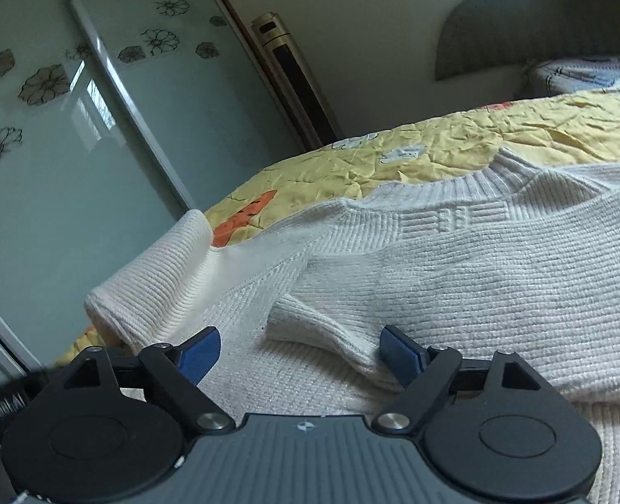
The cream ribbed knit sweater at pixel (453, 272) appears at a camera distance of one hundred sixty-one millimetres.
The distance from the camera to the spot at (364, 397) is one hundred thirty millimetres.
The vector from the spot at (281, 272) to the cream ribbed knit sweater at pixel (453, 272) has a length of one hundred forty-six millimetres.
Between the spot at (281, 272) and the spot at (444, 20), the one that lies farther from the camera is the spot at (444, 20).
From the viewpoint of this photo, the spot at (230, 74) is one thousand one hundred forty-six millimetres away.
